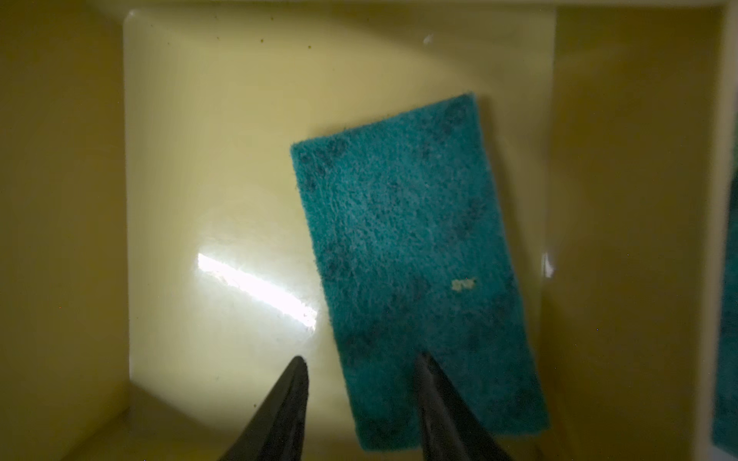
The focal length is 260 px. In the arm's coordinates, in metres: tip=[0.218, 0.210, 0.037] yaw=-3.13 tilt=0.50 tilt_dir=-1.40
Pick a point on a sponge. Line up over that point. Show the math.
Sponge: at (407, 240)
Where the gripper would land: (363, 371)
Error right in the picture: about 0.016 m
Error up in the picture: about 0.045 m
Picture right, in the arm's axes = (cos(yaw), sin(yaw)) = (cos(-3.13), sin(-3.13)) = (-1.000, -0.012)
Picture up, in the arm's axes = (-sin(yaw), cos(yaw)) = (0.012, -1.000)
Move = error right * picture right + error up * picture up = 0.016 * (-1.000, -0.012) + 0.045 * (0.012, -1.000) = (-0.015, -0.045) m
Target = tip + move = (0.218, 0.210) + (-0.015, -0.045) = (0.203, 0.165) m
Length of the move = sqrt((-0.015)^2 + (-0.045)^2) = 0.047 m
Lined up to begin with (within 0.02 m)? 0.047 >= 0.02, so no
